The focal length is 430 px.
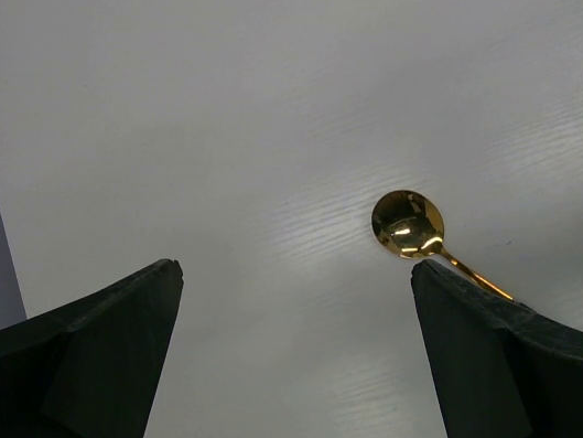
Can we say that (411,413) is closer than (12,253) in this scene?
Yes

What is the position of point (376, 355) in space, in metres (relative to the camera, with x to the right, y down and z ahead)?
(0.055, 0.088, 0.276)

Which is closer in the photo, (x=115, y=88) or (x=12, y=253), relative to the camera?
(x=115, y=88)

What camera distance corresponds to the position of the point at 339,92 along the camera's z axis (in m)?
0.288

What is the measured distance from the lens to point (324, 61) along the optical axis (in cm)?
29.2

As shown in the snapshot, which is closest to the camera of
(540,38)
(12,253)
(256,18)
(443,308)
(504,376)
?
(504,376)

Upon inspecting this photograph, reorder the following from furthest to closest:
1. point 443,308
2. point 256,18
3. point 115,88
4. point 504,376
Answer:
1. point 115,88
2. point 256,18
3. point 443,308
4. point 504,376

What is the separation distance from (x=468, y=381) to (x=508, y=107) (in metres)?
0.214

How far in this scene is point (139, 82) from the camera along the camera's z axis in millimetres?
333

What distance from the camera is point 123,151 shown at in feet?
1.099

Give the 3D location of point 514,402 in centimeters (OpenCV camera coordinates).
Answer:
(3.9, 3.2, 7.4)

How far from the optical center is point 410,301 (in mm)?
271

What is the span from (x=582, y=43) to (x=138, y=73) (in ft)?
0.997

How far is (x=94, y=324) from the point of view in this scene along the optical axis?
0.095m

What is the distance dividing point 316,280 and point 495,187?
12.8cm

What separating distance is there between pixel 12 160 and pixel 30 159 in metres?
0.018

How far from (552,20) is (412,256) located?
0.167m

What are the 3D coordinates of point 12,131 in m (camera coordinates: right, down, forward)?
(-0.232, -0.073, 0.366)

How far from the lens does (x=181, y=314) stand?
1.037ft

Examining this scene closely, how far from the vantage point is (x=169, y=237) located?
1.053 feet

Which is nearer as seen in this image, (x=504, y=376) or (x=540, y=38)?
(x=504, y=376)

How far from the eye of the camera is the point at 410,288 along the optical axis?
0.271 metres
